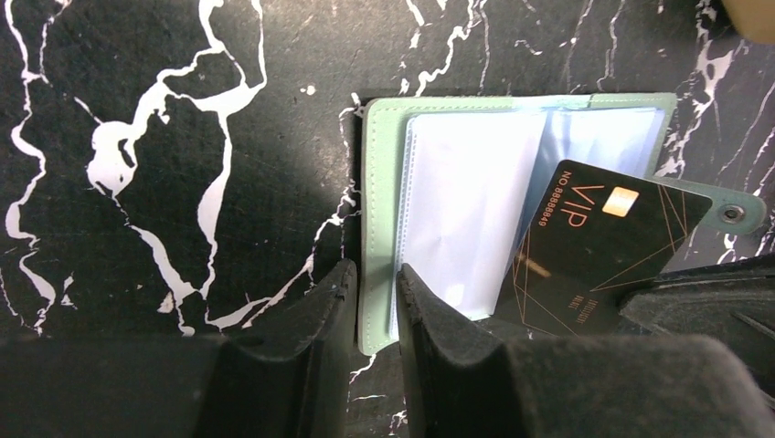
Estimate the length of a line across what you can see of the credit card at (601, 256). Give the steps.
True size ≈ 5.1 cm
Opposite edges: (530, 224), (650, 279)
Size in the image = sqrt((650 - 530)^2 + (279 - 224)^2) = 132 px
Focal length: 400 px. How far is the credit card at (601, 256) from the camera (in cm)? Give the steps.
Distance = focal length * true size / size in the image = 400 * 5.1 / 132 = 15.5 cm
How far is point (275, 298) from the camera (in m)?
0.144
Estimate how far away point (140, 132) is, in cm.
10.6
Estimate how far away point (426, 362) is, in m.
0.066
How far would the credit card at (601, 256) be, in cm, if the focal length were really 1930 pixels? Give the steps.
Distance = focal length * true size / size in the image = 1930 * 5.1 / 132 = 74.6 cm
